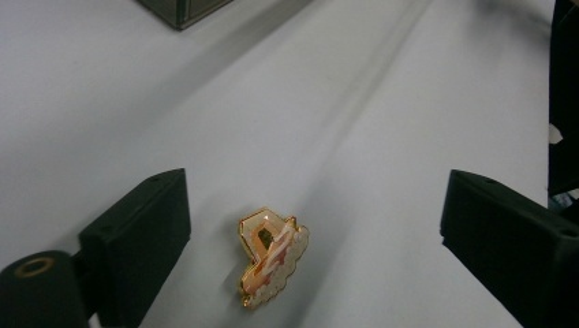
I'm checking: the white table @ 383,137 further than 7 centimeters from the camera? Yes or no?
Yes

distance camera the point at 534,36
34.1 centimeters

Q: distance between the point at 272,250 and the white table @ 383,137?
10.2 centimeters

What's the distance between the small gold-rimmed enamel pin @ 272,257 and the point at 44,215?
8.0 centimeters

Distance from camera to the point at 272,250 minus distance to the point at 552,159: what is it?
-35.9 centimeters

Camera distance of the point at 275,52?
17.4 centimeters

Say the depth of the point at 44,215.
10.0 centimeters

